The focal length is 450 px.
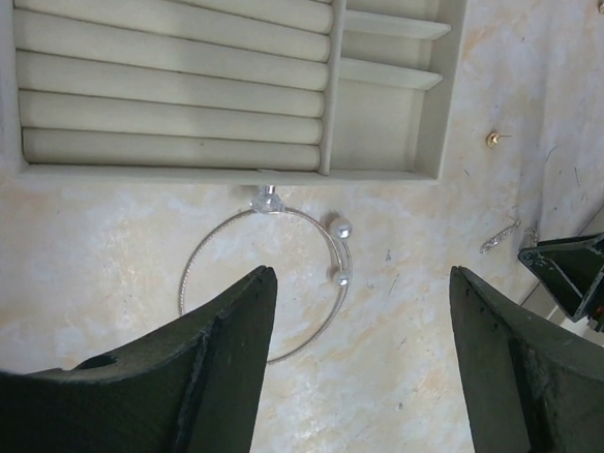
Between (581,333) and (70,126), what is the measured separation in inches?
21.24

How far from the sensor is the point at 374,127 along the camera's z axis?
283mm

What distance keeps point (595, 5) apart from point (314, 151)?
11.60 inches

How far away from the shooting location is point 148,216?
0.24 metres

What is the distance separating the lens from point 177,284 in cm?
26.1

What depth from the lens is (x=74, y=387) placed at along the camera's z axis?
0.160ft

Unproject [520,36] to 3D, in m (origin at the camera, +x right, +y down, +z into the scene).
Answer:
(0.166, -0.145, 0.317)

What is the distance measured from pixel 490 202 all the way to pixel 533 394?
0.31 metres

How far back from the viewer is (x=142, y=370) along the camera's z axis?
0.07 meters

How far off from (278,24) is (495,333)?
0.626 feet

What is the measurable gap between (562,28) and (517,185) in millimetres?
132

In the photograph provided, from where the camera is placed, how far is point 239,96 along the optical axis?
0.23 m

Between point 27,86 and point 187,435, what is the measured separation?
17.0cm

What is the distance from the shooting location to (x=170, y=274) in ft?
0.84

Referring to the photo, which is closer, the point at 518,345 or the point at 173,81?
the point at 518,345

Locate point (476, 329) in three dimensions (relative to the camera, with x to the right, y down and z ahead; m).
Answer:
(0.045, 0.026, 0.110)

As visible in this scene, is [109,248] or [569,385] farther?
[109,248]

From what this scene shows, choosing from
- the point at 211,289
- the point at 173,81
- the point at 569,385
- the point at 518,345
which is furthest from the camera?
the point at 211,289

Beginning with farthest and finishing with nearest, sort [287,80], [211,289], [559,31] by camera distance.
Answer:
[559,31]
[211,289]
[287,80]

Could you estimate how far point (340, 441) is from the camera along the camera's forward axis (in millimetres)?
359

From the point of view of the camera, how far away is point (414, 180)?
10.90 inches

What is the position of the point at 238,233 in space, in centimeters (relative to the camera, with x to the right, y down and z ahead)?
(-3.6, 0.4, 26.7)

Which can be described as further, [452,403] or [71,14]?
[452,403]
